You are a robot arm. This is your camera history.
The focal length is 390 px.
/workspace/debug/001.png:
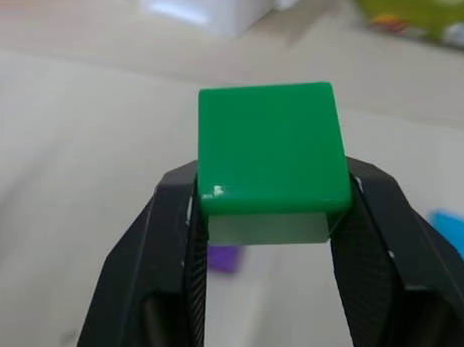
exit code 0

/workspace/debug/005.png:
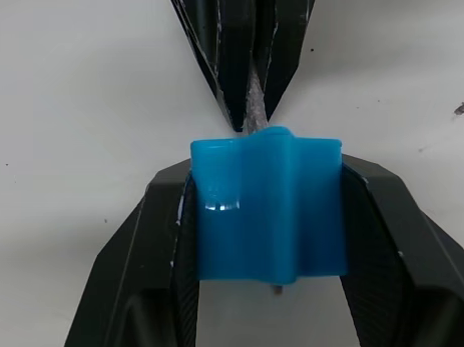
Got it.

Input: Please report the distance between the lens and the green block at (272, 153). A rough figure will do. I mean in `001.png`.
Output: About 8 centimetres
